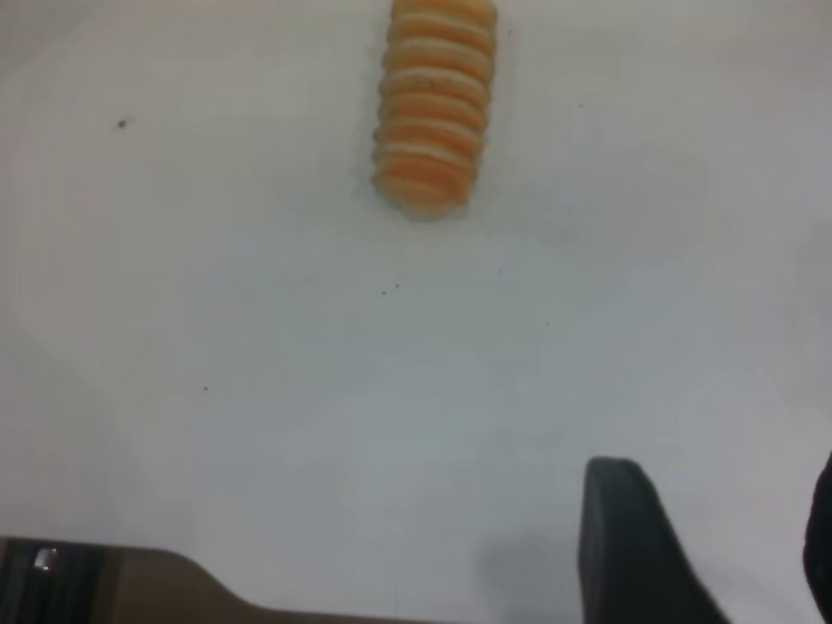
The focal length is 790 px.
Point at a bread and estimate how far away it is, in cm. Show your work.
Pixel: (436, 111)
Edges: (381, 100), (487, 113)
Apparent size = sqrt((487 - 381)^2 + (113 - 100)^2) = 107 px
True size: about 5.9 cm
Depth = focal length * true size / apparent size = 790 * 5.9 / 107 = 43.6 cm
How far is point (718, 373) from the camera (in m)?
0.432
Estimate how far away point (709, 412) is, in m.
0.426
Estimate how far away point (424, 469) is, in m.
0.421
